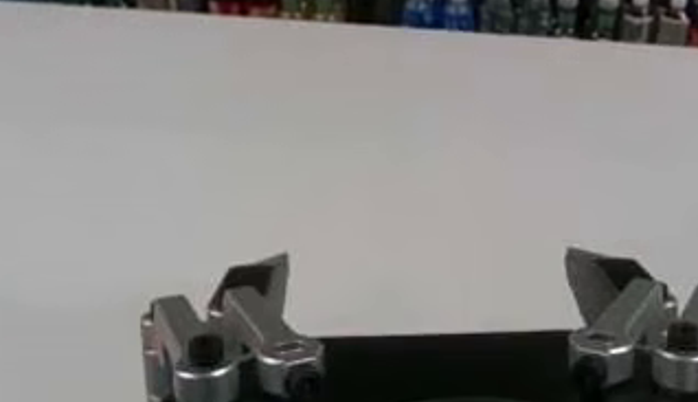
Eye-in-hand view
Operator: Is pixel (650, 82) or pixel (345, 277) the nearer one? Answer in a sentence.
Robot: The closer one is pixel (345, 277).
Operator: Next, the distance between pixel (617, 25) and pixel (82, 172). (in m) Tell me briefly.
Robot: Somewhere around 1.186 m.
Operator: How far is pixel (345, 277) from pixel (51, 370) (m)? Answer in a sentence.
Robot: It's about 0.137 m.
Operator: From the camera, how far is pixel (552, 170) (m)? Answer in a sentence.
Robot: It's roughly 0.459 m from the lens.
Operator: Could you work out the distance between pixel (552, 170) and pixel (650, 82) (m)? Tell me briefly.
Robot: Just about 0.174 m.
